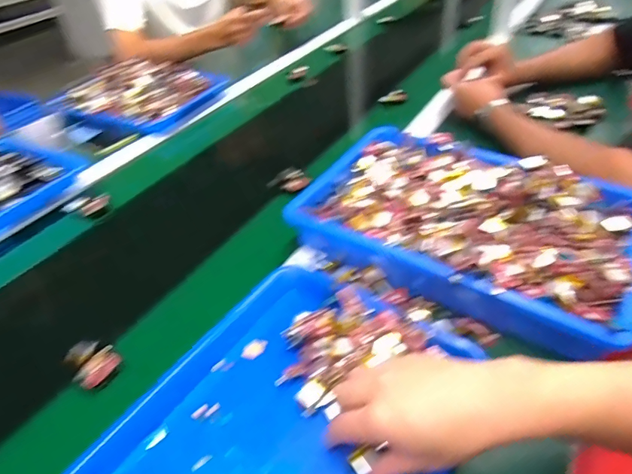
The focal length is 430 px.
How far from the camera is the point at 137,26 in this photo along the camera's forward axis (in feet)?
3.545

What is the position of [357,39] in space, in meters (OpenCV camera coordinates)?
(0.125, -0.589, 1.283)

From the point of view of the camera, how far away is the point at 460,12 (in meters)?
1.895

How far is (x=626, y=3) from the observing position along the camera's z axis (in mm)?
1710

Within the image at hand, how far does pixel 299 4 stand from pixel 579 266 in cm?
90.4

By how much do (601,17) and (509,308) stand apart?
1.044 metres

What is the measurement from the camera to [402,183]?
561 millimetres

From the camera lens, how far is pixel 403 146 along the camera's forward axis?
620 millimetres

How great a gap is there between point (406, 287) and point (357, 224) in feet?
0.323

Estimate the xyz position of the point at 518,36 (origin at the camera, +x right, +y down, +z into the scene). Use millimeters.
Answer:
(494, -487, 1034)

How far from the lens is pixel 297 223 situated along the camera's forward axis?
0.524 meters

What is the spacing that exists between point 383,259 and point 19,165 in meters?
0.577

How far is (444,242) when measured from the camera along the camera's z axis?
1.486ft

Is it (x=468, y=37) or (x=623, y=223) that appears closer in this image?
(x=623, y=223)

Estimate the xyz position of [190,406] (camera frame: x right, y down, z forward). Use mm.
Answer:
(-114, 155, 400)

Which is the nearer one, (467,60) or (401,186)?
(401,186)

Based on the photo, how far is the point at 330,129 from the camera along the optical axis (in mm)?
1637

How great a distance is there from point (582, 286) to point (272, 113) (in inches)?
60.51

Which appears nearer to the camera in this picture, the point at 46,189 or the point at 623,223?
the point at 623,223

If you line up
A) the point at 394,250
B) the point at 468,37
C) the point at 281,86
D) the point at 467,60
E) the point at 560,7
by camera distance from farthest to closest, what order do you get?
1. the point at 468,37
2. the point at 560,7
3. the point at 281,86
4. the point at 467,60
5. the point at 394,250

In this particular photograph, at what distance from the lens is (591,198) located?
1.641ft

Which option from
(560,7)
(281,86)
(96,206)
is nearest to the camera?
(96,206)

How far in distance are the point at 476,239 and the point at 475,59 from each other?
451 millimetres
